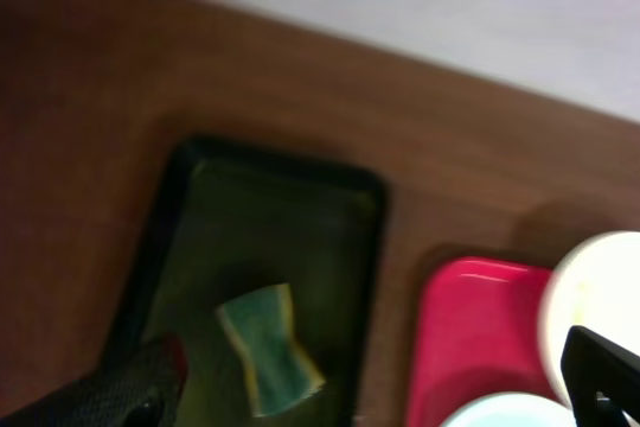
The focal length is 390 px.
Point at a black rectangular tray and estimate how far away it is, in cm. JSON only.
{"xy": [266, 218], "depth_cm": 35.3}
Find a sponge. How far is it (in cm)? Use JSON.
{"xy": [285, 380], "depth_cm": 29.9}
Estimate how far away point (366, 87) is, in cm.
40.9
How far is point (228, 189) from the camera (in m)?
0.355
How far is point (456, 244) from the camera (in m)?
0.376
